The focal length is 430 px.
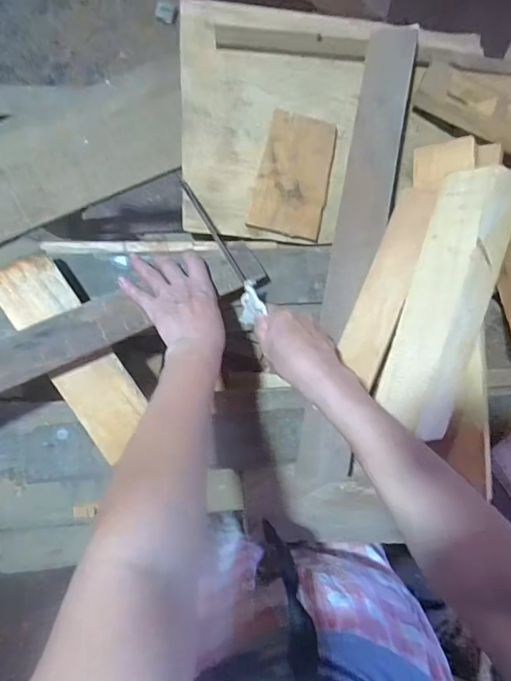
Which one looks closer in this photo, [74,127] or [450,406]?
[450,406]

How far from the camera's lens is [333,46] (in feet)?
1.79

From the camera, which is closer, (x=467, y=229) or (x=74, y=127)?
(x=467, y=229)

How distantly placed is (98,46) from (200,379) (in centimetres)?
122.9

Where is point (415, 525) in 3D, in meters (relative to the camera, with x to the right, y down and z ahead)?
(0.117, 0.135, 0.312)

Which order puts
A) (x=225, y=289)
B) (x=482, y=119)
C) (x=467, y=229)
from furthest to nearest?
(x=482, y=119), (x=225, y=289), (x=467, y=229)

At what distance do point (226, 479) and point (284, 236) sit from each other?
0.34m

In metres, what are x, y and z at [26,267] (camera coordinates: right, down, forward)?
(-0.243, -0.077, 0.455)

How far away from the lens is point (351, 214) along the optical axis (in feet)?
1.72

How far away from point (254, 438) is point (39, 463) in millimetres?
261

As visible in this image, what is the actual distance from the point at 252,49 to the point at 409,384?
461mm

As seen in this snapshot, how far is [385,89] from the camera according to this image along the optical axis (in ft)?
1.73

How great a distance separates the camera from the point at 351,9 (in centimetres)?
124.0

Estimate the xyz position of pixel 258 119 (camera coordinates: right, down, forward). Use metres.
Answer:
(0.004, -0.284, 0.550)

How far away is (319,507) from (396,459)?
258mm

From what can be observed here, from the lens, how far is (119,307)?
45.0 centimetres

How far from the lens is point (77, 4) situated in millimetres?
1161

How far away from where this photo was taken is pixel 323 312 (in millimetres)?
515

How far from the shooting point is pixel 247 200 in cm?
54.1

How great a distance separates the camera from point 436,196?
0.47m

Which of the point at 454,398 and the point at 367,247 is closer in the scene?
the point at 454,398

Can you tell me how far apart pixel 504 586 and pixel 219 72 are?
60.2 centimetres

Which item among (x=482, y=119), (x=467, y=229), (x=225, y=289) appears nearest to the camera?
(x=467, y=229)
